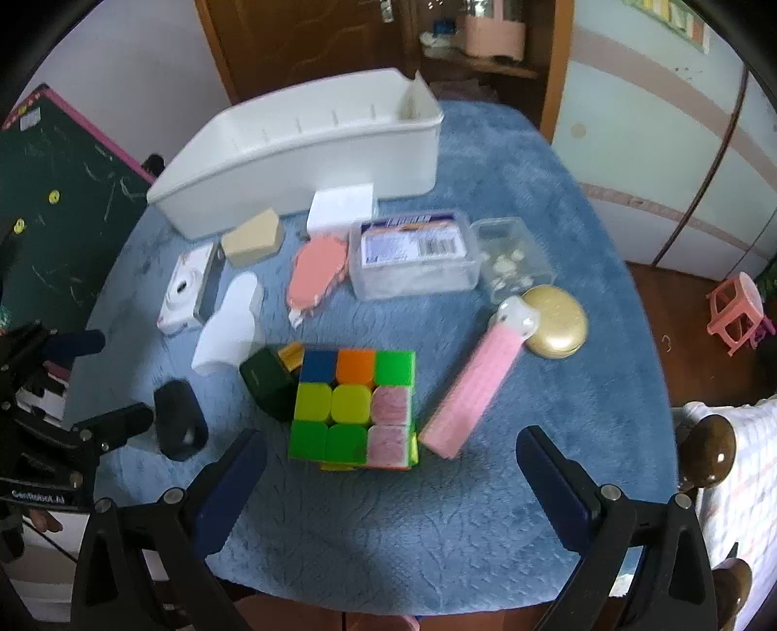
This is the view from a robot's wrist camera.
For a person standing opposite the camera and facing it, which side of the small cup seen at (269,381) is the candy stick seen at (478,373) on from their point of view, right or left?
left
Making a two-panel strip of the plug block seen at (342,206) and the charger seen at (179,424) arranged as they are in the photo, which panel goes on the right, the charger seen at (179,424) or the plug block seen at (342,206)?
the plug block
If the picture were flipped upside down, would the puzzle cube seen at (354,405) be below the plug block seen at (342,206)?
no
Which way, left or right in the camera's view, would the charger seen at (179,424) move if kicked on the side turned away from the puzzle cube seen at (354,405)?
right
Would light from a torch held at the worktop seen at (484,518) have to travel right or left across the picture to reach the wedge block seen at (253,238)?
left
